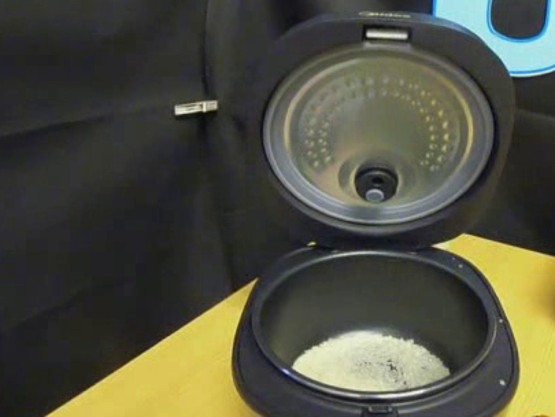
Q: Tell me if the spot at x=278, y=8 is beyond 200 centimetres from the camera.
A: no
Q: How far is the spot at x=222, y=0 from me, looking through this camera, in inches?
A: 36.5 inches
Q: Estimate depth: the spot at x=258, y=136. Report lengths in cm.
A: 39.3 centimetres
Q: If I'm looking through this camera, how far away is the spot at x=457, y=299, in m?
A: 0.375 metres
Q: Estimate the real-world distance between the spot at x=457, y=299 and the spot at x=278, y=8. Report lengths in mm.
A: 815 millimetres
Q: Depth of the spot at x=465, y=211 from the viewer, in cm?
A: 39.6 centimetres
